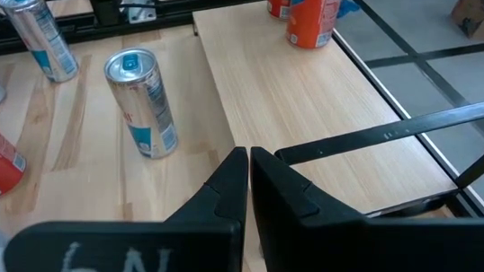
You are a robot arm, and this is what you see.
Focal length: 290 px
Operator: How much jaw opening does the silver beverage can at column 130, row 69 require? Reply in plain English.
Robot: 4.7 cm, roughly.
